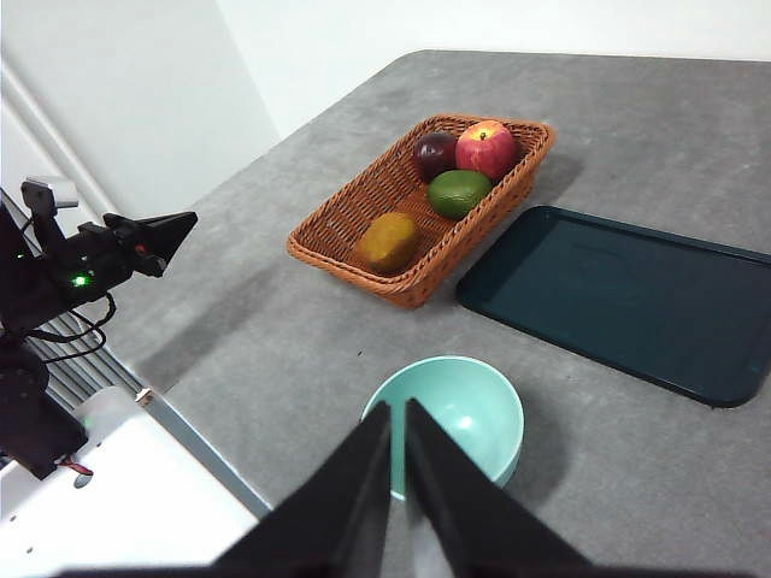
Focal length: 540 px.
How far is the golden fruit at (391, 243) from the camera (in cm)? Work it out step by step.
Physical size ≈ 5.6 cm
Edge pixels: (369, 226), (410, 258)
Size in the image = √((410 - 369)² + (258 - 226)²) = 52 px
Distance = focal length × physical size / size in the image = 540 × 5.6 / 52 = 58.2 cm
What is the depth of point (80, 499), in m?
0.501
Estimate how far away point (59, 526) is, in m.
0.484
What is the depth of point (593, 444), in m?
0.402
